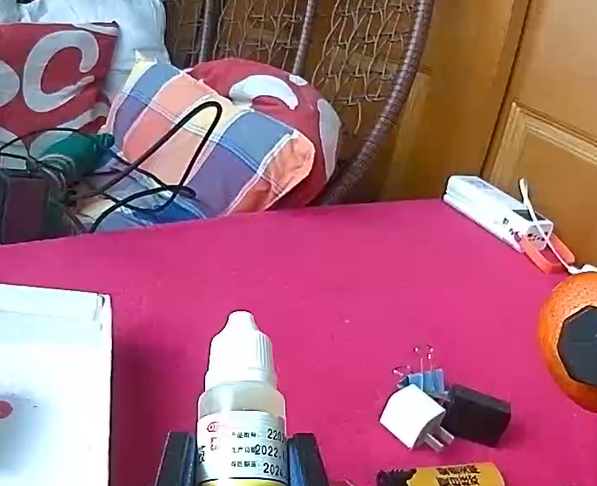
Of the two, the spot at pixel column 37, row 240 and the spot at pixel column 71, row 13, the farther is the spot at pixel column 71, row 13.
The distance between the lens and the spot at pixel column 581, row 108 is 25.3 inches.
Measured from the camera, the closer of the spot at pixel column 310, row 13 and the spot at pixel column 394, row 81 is the spot at pixel column 394, row 81.
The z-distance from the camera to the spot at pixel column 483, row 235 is 26.1 inches.
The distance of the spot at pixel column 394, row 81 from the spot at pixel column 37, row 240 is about 18.7 inches.
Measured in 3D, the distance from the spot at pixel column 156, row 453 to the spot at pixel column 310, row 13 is 28.5 inches.
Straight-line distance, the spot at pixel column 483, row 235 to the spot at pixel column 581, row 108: 9.1 inches.
